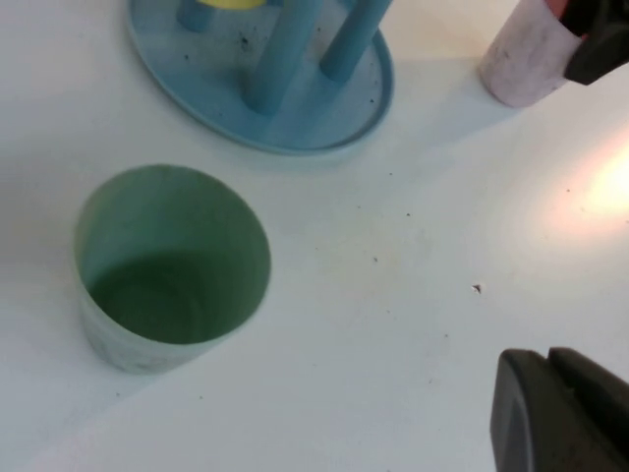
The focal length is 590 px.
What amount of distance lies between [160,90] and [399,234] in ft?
0.577

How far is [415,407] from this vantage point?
0.341 metres

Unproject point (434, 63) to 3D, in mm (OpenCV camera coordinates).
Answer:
(101, -153, 492)

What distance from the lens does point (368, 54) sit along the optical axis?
0.452 meters

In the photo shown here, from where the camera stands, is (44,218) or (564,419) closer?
(564,419)

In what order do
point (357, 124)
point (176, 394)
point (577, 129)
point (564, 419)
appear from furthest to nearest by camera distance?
point (577, 129)
point (357, 124)
point (176, 394)
point (564, 419)

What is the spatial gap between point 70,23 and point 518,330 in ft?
1.126

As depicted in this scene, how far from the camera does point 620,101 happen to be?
578 mm

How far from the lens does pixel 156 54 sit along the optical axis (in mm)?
375

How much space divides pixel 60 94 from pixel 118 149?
0.045m

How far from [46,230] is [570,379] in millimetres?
271

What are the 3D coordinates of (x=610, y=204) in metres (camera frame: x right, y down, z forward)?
(0.252, -0.038, 0.506)

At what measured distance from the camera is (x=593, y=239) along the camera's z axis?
18.71 inches

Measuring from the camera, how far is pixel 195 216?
0.872 ft

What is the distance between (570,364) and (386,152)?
0.331 meters

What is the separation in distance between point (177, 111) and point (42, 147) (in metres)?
0.082

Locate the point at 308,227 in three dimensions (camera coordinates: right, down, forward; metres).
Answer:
(-0.002, -0.013, 0.366)

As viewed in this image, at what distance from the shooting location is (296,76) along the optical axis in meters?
0.414

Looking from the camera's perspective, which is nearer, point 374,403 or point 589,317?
point 374,403

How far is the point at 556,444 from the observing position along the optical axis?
0.079 meters

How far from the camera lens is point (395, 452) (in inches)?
12.74

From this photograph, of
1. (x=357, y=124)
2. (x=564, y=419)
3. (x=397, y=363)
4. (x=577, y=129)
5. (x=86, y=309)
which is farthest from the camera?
(x=577, y=129)

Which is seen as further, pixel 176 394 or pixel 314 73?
pixel 314 73
